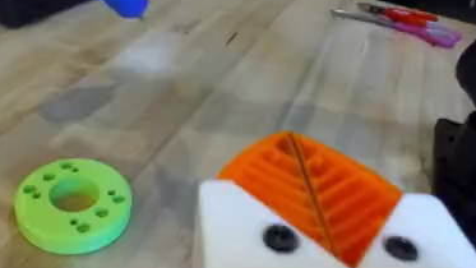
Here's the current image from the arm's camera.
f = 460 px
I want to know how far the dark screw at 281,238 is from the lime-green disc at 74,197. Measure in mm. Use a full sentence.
In the real scene, the dark screw at 281,238 and the lime-green disc at 74,197 are separated by 285 millimeters, point to point.

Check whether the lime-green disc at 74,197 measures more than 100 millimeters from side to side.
no

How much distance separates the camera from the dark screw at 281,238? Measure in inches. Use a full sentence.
From where the picture was taken, the dark screw at 281,238 is about 4.5 inches away.

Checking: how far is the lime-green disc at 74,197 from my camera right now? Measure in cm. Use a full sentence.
In camera coordinates, the lime-green disc at 74,197 has a depth of 37.6 centimeters.

